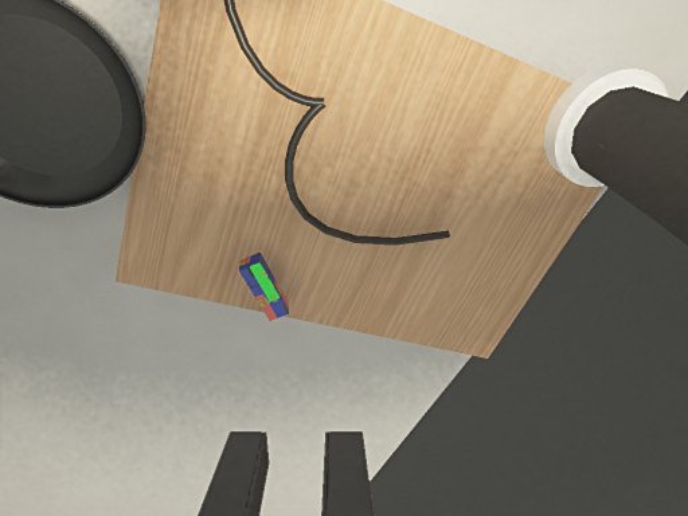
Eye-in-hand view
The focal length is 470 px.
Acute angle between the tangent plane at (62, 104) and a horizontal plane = 0 degrees
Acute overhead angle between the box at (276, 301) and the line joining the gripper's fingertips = 70 degrees
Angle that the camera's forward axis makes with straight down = 33 degrees
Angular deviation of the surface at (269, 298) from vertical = 89 degrees
